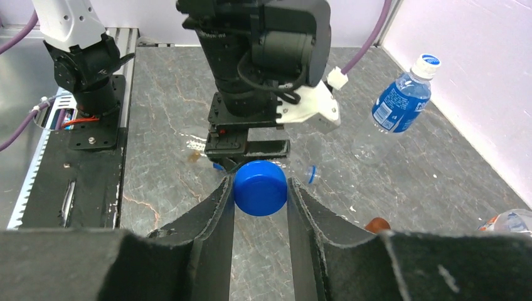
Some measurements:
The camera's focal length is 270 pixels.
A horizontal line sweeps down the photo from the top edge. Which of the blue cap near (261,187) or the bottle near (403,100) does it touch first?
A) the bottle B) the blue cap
A
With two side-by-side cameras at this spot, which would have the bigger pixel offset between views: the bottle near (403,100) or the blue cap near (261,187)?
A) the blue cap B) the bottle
A
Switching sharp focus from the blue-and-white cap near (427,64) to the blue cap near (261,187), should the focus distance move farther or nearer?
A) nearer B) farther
A
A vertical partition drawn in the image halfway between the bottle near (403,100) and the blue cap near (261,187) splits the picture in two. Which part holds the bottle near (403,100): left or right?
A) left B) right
B
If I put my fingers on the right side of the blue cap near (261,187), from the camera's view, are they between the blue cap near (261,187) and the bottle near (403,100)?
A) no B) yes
B
